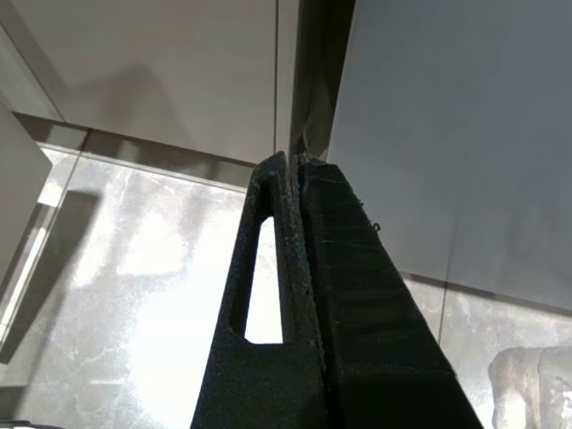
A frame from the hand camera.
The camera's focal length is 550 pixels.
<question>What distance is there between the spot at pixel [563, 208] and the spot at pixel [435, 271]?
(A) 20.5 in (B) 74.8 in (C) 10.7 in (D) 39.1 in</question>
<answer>C</answer>
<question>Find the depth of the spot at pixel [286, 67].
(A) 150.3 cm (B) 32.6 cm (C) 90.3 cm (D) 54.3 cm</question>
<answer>D</answer>
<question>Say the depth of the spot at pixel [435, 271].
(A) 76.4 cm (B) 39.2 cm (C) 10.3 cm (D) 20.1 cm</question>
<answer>A</answer>
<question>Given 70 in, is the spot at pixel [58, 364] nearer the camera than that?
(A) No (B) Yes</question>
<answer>B</answer>
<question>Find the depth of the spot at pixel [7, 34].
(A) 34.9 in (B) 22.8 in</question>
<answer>B</answer>
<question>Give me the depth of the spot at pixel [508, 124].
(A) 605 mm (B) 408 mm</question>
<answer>B</answer>
